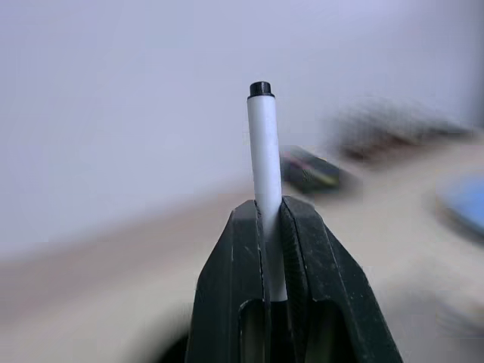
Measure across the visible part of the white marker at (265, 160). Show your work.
Physical size ≈ 7.0 cm
Edge pixels: (259, 82), (276, 301)
Size in pixels = √((276 − 259)² + (301 − 82)²) = 220 px
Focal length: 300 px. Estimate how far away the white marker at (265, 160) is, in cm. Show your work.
Depth = focal length × physical size / size in pixels = 300 × 7.0 / 220 = 9.5 cm
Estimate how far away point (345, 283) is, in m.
0.062
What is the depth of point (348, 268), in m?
0.065
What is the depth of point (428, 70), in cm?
84.1
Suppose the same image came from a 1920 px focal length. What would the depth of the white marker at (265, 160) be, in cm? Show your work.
Depth = focal length × physical size / size in pixels = 1920 × 7.0 / 220 = 61.1 cm
